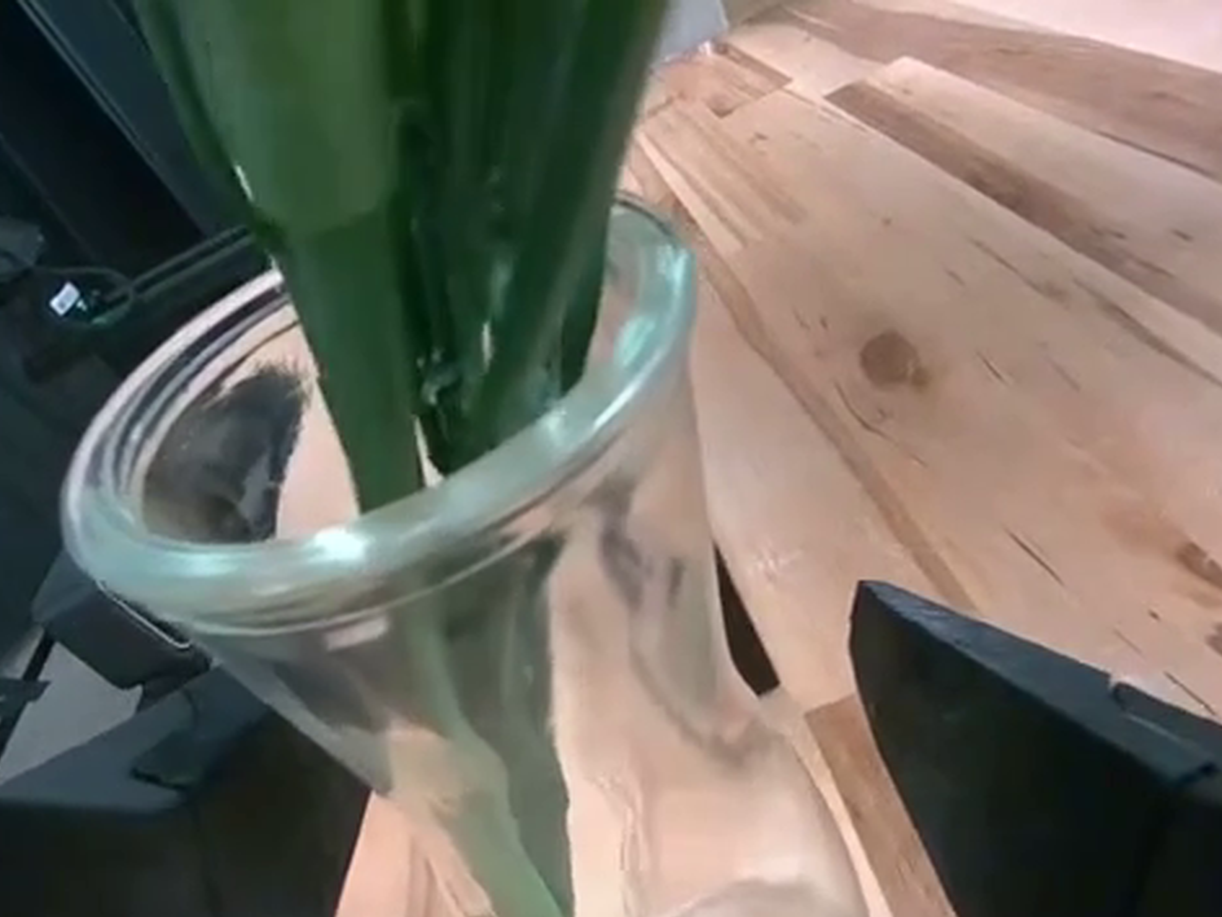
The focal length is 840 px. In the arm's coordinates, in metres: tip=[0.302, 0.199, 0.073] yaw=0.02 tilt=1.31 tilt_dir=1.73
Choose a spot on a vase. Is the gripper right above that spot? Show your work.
Vase: pixel (475, 633)
Where the gripper would land: (823, 872)
Offset right in the image ~ -0.002 m
Offset up in the image ~ -0.028 m (measured parallel to the ground, though from here the point appears above the landing spot)
Image right, in the arm's axes = (cos(yaw), sin(yaw)) = (cos(0.02), sin(0.02)) = (1.000, 0.020)
Image up, in the arm's axes = (-sin(yaw), cos(yaw)) = (-0.020, 1.000)
Move = offset right * image right + offset up * image up = -0.002 * (1.000, 0.020) + (-0.028) * (-0.020, 1.000) = (-0.001, -0.028) m
New position = tip + move = (0.302, 0.199) + (-0.001, -0.028) = (0.301, 0.171) m
Distance to move = sqrt((-0.001)**2 + (-0.028)**2) = 0.028 m
Lined up (within 0.02 m)? 0.028 >= 0.02, so no
